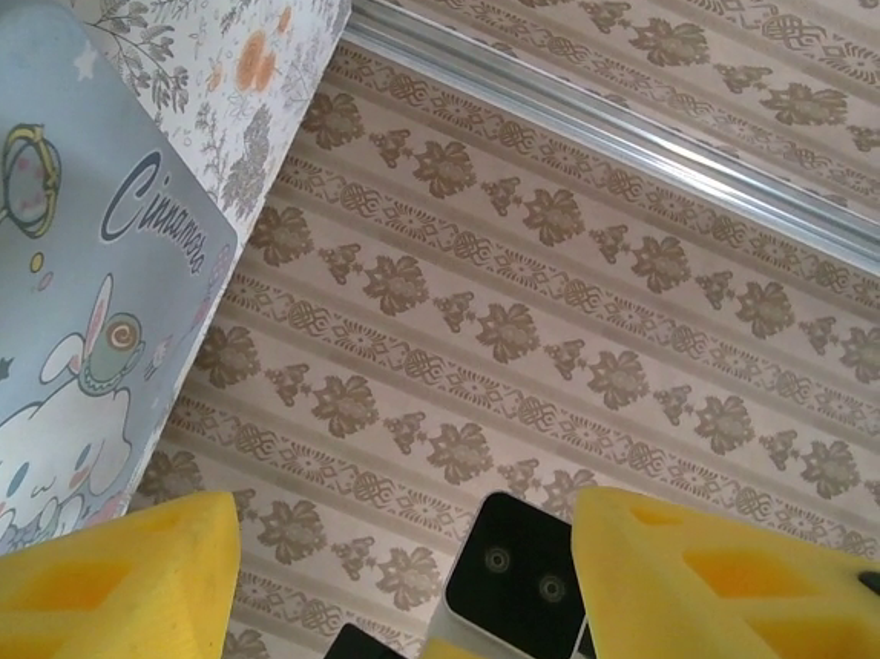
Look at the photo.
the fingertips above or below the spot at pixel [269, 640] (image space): Above.
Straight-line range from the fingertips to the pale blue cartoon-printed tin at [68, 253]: 3 inches.
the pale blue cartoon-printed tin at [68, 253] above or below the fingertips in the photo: Above.
